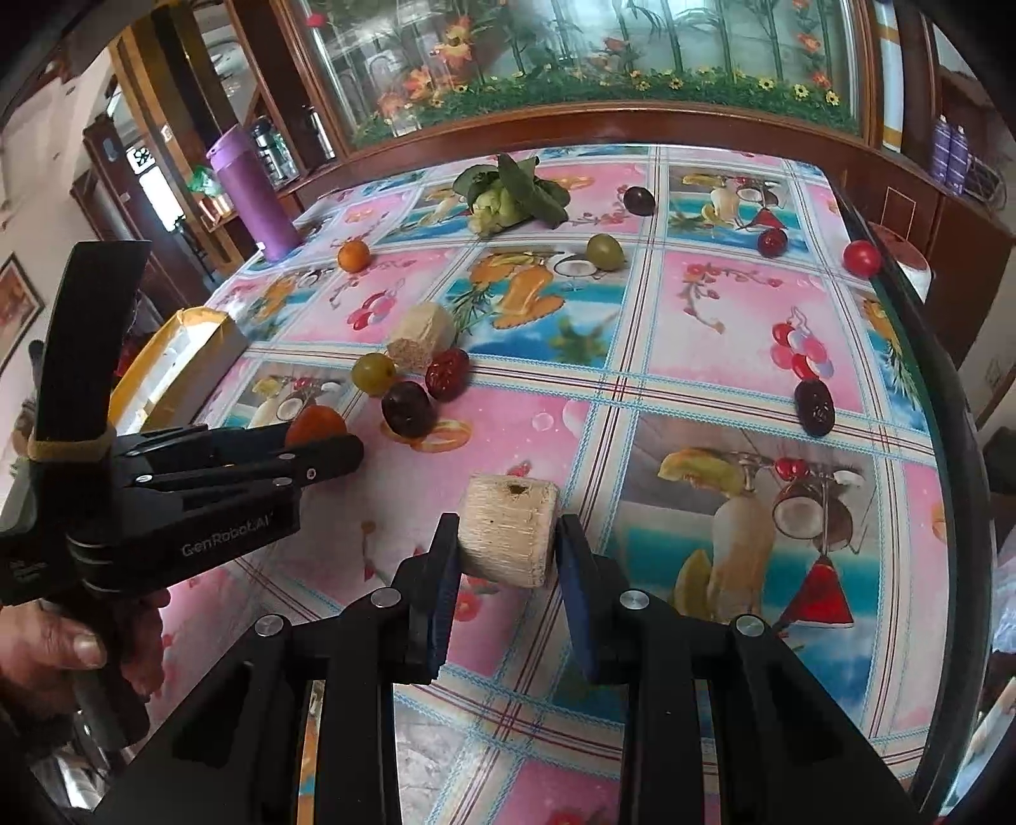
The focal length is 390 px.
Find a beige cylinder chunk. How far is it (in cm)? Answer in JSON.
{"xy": [506, 516], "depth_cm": 10.8}
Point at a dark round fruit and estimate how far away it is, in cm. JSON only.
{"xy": [407, 410], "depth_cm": 17.7}
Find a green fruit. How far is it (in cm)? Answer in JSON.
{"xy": [604, 250], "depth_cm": 22.6}
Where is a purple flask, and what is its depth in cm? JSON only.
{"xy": [238, 167], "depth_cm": 34.2}
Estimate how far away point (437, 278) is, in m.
0.280
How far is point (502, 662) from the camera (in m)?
0.119
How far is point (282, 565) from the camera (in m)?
0.162
